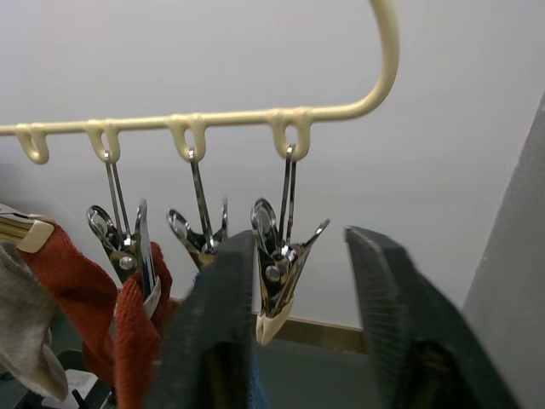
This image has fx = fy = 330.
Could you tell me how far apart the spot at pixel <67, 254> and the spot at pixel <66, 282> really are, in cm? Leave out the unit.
1.9

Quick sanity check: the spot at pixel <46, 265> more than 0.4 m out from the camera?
Nope.

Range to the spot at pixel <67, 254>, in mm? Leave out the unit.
213

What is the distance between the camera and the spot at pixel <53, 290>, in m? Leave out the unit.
0.214

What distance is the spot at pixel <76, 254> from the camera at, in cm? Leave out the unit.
21.7

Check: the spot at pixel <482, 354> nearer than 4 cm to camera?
Nope.

